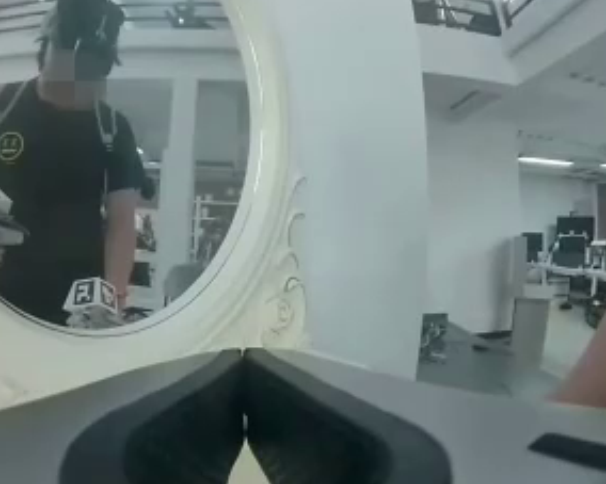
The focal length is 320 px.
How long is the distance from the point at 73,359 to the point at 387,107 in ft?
3.031

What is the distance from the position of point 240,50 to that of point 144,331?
0.476m

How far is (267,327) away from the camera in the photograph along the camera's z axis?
509mm

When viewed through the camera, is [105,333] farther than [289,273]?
No

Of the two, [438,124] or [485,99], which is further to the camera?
[438,124]

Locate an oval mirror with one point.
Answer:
[80,105]

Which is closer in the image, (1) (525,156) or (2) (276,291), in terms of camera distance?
(2) (276,291)

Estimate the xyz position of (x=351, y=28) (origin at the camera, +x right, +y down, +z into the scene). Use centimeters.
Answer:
(16.6, -61.8, 84.1)

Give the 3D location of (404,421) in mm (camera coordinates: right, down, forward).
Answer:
(23, 39, 68)

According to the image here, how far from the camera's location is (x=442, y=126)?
398.1cm

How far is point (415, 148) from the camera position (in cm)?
91.5

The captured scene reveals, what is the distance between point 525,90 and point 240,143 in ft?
12.541

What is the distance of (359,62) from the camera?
0.851m

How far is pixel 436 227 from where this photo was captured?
4.056m

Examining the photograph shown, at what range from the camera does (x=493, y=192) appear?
4.251m

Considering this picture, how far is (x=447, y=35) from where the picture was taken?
2.712 m

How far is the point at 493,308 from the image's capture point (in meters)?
4.348

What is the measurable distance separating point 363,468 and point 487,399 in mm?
33
